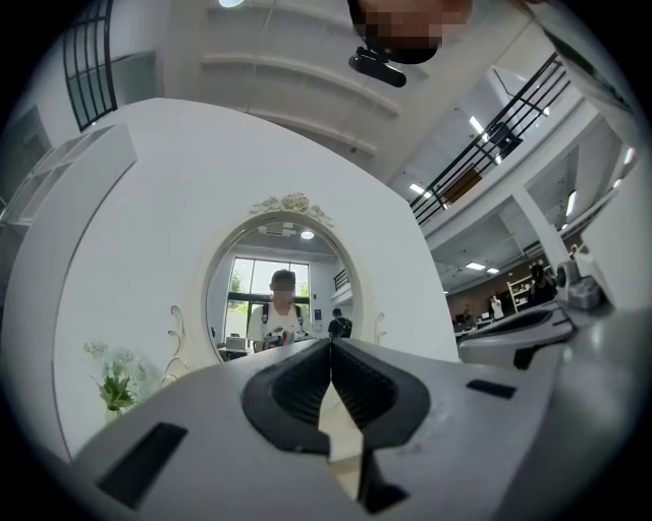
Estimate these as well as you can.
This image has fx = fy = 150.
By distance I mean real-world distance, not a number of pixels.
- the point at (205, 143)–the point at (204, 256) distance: 675 mm
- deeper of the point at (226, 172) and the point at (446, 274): the point at (446, 274)
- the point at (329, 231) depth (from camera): 562 mm
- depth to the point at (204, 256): 363 mm
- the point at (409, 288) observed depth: 639 mm
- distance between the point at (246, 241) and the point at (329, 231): 298 mm
